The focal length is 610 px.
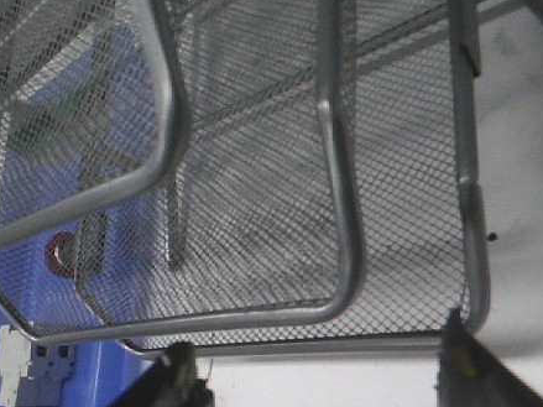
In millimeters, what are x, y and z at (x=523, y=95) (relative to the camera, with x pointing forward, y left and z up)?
(245, -103, 44)

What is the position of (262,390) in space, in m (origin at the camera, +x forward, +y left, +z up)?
(0.322, 0.004, -0.099)

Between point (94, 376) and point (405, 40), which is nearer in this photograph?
point (405, 40)

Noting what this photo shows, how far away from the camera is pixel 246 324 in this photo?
190 mm

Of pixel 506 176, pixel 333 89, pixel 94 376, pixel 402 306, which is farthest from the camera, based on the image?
pixel 94 376

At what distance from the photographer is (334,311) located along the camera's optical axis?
156 millimetres

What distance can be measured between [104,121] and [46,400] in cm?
39.8

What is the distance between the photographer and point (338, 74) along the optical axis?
0.464 ft

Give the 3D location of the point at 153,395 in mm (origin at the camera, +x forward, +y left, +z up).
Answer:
(89, 17, -28)

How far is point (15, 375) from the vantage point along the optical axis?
0.480 m

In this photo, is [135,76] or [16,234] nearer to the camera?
[135,76]

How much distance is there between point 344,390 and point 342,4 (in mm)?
190

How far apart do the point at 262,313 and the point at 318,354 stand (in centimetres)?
12.5

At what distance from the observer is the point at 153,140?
0.132m

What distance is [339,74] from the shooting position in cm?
14.2

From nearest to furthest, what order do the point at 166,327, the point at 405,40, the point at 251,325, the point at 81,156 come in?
1. the point at 81,156
2. the point at 251,325
3. the point at 166,327
4. the point at 405,40

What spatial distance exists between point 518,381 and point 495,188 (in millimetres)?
168

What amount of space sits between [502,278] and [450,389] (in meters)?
0.146

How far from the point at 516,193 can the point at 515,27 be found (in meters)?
0.073

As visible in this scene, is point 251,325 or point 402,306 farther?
point 402,306

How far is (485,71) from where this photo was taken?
0.262 m

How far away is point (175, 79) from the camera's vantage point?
0.405 feet

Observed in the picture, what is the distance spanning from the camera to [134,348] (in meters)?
0.348
